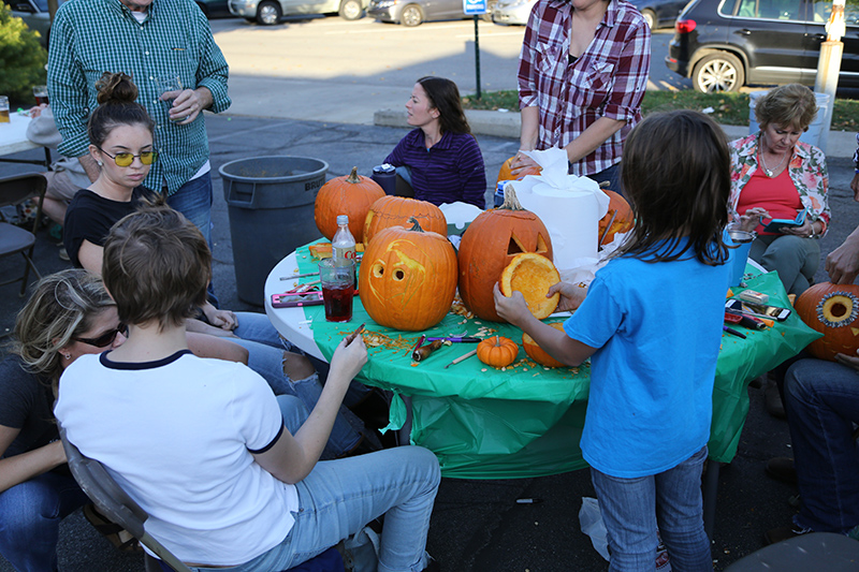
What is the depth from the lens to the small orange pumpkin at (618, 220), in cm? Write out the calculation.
Edge pixels: (604, 188), (599, 246)
Physical span parallel to the image plane ~ 25.2 cm
Apparent span = sqrt((604 - 599)**2 + (246 - 188)**2) = 58 px
Focal length ~ 650 px
Depth = focal length * physical span / apparent span = 650 * 25.2 / 58 = 282.4 cm
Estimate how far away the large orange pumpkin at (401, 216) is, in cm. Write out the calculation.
Edge pixels: (363, 228), (445, 218)
Physical span parallel to the image plane ~ 34.6 cm
Apparent span = sqrt((445 - 363)**2 + (228 - 218)**2) = 83 px
Depth = focal length * physical span / apparent span = 650 * 34.6 / 83 = 271.0 cm
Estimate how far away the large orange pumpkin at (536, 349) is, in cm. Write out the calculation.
Edge pixels: (554, 322), (554, 367)
Physical span parallel to the image plane ~ 14.3 cm
Apparent span = 367 - 322 = 45 px
Depth = focal length * physical span / apparent span = 650 * 14.3 / 45 = 206.6 cm
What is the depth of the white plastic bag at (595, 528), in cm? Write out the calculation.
Edge pixels: (586, 497), (605, 560)
Physical span parallel to the image plane ~ 26.8 cm
Apparent span = sqrt((605 - 586)**2 + (560 - 497)**2) = 66 px
Depth = focal length * physical span / apparent span = 650 * 26.8 / 66 = 263.9 cm
